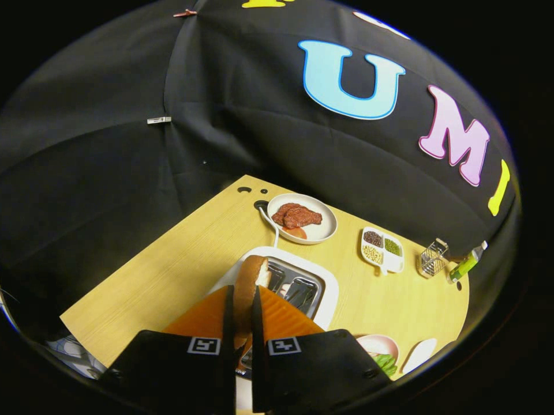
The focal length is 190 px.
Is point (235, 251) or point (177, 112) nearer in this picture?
point (235, 251)

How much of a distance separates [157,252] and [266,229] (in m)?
0.269

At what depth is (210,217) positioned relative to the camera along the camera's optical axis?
1.566 feet

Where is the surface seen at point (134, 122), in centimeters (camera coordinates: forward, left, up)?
(43.0, 45.2, 33.8)

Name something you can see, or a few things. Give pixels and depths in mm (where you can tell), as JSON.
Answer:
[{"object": "small wire rack", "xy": [432, 257]}, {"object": "wooden table", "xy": [173, 271], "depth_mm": 309}, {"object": "white toaster", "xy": [328, 287], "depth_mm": 178}, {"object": "green bottle", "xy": [467, 261]}, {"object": "pink plate", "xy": [373, 344]}]

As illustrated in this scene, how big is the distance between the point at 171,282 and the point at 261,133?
575mm

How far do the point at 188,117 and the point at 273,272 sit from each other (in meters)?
0.695

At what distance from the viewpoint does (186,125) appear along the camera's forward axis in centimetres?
60.0

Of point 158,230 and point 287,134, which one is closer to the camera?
point 287,134

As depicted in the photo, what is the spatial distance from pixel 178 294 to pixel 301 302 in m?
0.236

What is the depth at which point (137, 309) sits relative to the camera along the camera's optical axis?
0.214 metres

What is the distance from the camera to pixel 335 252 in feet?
1.453

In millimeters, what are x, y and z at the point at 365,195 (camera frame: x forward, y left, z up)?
(599, -306, 51)

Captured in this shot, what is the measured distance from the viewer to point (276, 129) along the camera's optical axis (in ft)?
1.912

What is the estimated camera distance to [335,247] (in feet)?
1.497

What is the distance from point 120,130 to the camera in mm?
394

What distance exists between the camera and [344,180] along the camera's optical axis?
23.63 inches
